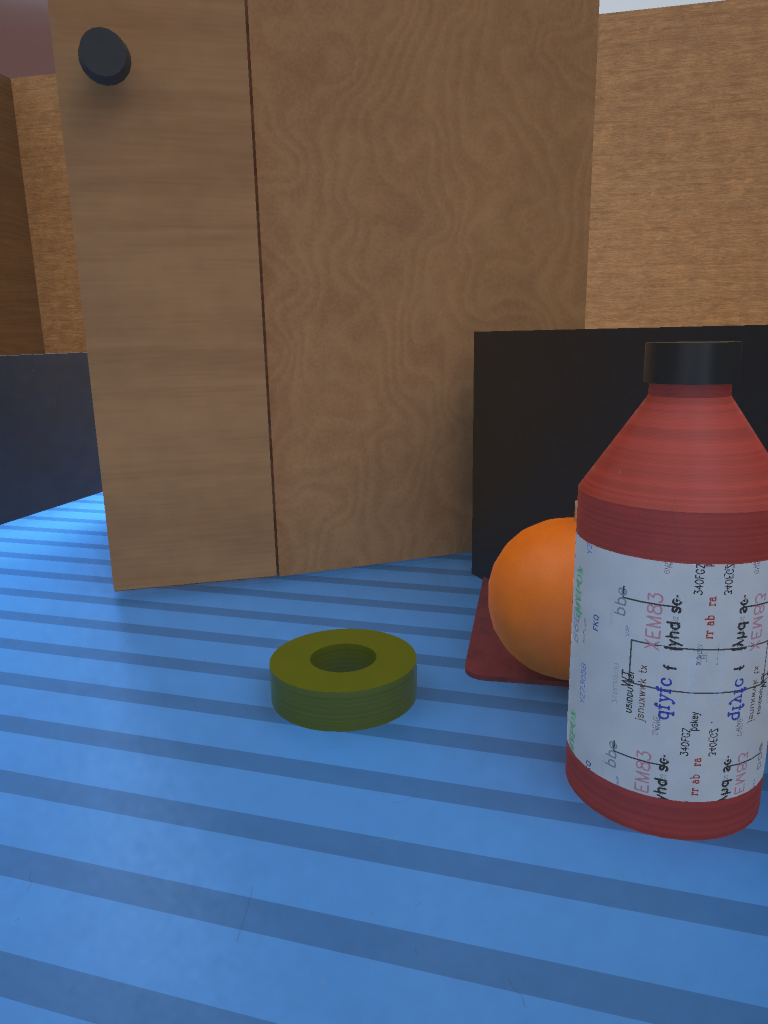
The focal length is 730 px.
The distance from the camera to the bottle at (x=673, y=608) is 9.0 inches.
The distance from the camera to the spot at (x=574, y=760) is 10.7 inches.
The distance from the camera to the spot at (x=658, y=236) is 141.5 inches.
The distance from the camera to the spot at (x=418, y=654) is 15.6 inches.
The distance from the camera to the spot at (x=609, y=709) is 9.9 inches.
The distance from the camera to the spot at (x=278, y=17) is 17.4 inches.
The distance from the camera to the spot at (x=668, y=554) is 8.9 inches.
The bottle at (x=673, y=608) lies at a distance from the spot at (x=609, y=709) of about 1.8 inches.
